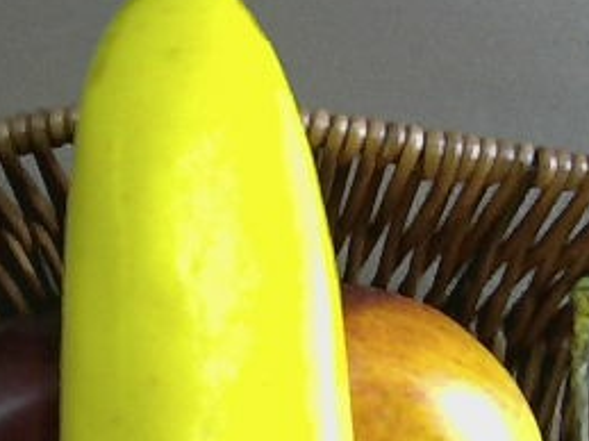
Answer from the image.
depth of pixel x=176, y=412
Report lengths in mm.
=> 127 mm.
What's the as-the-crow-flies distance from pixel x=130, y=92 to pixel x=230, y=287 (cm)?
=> 3.3 cm.
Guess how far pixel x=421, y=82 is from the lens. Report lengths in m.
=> 0.234 m.
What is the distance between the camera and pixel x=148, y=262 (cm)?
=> 13.2 cm.
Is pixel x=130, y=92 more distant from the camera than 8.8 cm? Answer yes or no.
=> Yes.
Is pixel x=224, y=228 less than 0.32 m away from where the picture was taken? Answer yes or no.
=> Yes.
